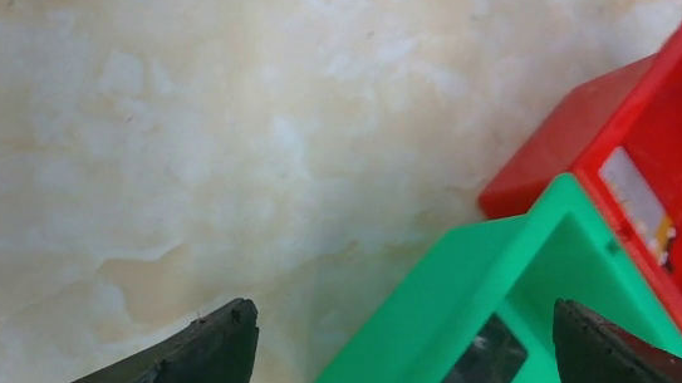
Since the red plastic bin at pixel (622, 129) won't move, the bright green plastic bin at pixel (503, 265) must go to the right in the image to meet it.
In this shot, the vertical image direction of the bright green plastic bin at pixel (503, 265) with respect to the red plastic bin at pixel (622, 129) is down.
